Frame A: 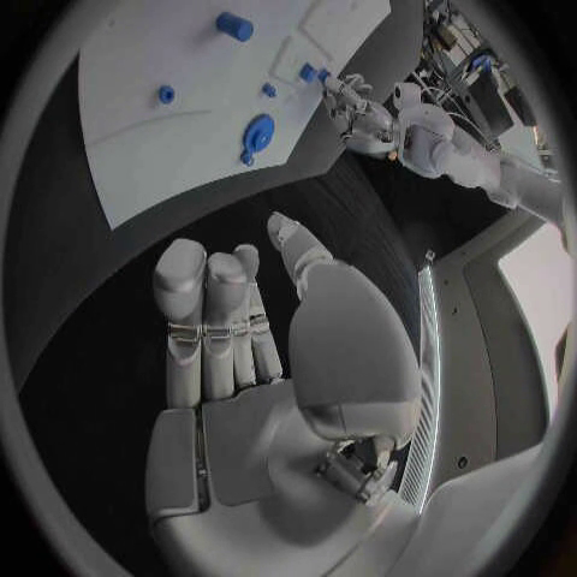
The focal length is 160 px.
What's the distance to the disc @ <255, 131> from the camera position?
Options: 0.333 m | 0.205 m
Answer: 0.205 m
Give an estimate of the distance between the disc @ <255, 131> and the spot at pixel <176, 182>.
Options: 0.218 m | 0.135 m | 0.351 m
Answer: 0.135 m
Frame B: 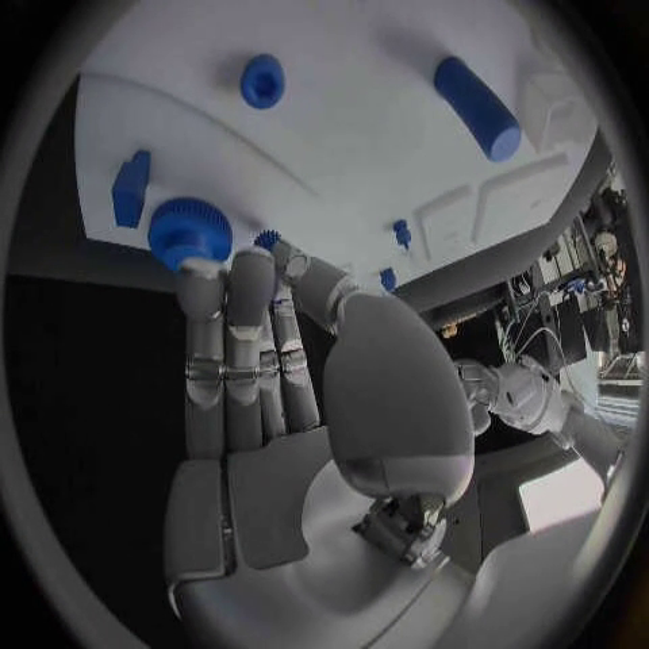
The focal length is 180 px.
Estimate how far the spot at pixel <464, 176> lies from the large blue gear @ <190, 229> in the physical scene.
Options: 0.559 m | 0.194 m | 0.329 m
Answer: 0.194 m
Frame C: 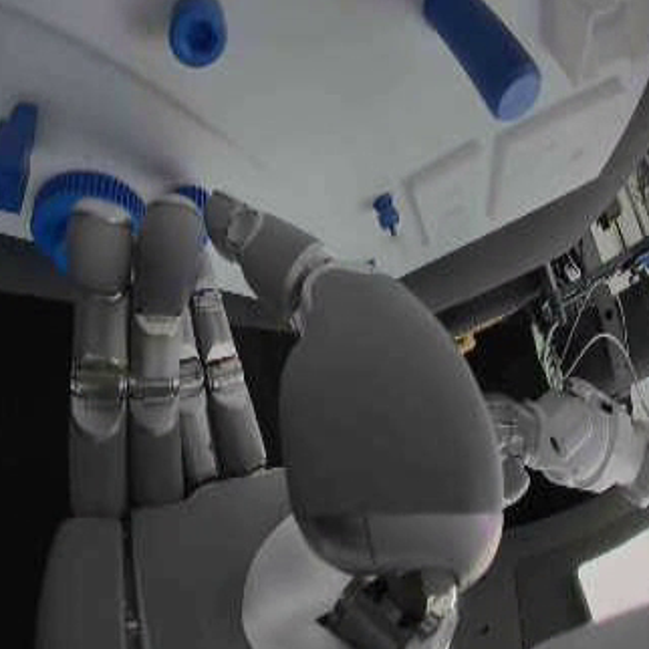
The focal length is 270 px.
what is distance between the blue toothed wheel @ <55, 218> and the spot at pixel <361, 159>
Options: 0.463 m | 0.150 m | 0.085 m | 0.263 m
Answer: 0.150 m
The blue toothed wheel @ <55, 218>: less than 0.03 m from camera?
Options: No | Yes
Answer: No
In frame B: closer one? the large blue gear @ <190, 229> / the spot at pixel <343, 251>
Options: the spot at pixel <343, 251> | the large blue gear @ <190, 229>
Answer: the large blue gear @ <190, 229>
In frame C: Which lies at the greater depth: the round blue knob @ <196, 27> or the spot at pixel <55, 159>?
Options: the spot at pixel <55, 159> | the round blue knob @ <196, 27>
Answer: the spot at pixel <55, 159>
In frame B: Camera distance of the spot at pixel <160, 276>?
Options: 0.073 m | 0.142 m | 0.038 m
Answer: 0.142 m
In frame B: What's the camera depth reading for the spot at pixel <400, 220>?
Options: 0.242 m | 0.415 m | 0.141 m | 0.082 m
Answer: 0.141 m
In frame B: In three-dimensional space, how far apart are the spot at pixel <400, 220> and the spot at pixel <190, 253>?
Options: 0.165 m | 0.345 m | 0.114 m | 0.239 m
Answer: 0.165 m
